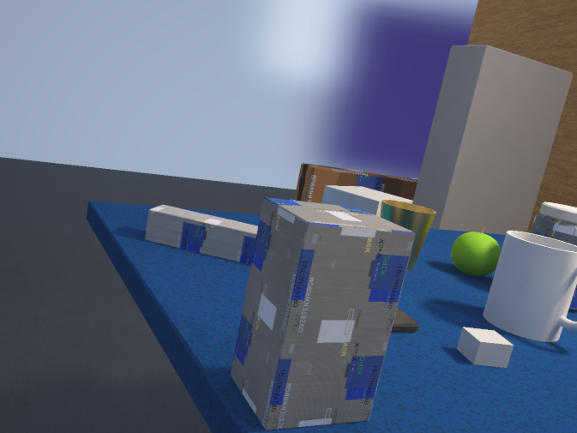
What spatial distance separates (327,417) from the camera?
330mm

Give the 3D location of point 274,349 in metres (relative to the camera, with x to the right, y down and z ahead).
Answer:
(-0.008, 0.077, 0.310)

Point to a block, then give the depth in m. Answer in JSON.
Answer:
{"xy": [484, 347], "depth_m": 0.469}

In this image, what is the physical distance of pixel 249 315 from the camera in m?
0.345

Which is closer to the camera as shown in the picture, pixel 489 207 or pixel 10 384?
pixel 10 384

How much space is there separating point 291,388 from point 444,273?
0.515 m

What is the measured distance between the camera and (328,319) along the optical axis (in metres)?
0.310

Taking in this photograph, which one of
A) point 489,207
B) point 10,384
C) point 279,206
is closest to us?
point 279,206

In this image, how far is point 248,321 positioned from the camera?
13.66 inches

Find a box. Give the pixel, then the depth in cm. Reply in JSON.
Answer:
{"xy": [318, 312], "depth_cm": 30.6}

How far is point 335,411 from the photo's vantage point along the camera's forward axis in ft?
1.087

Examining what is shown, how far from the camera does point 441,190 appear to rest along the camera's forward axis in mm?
1753

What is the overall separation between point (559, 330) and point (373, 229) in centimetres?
37.4

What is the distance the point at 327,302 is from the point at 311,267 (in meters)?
0.026

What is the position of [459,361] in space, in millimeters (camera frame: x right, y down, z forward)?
(148, 126, 472)

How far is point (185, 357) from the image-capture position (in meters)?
0.396

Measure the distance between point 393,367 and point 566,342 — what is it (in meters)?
0.258

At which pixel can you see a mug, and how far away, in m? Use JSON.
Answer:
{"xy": [540, 287], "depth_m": 0.558}

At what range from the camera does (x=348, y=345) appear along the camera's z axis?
0.322 m

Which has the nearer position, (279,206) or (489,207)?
(279,206)
